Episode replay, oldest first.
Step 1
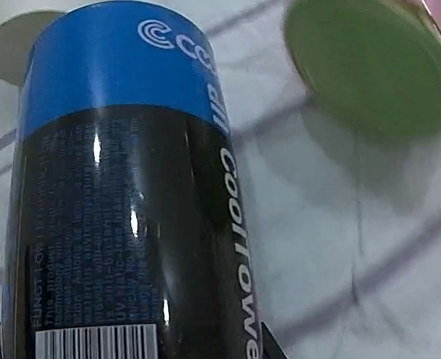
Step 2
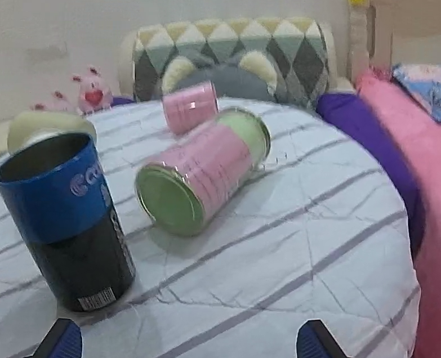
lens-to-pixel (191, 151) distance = 0.266 metres.
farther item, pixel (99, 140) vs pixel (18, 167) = Pixel (99, 140).
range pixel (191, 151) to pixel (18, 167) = 0.128 metres.
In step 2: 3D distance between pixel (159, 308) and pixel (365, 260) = 0.149 metres.
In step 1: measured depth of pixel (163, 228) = 0.084 metres.
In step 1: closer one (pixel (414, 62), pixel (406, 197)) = Pixel (414, 62).
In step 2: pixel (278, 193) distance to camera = 0.316 metres.
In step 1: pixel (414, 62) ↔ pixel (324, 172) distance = 0.053 metres.
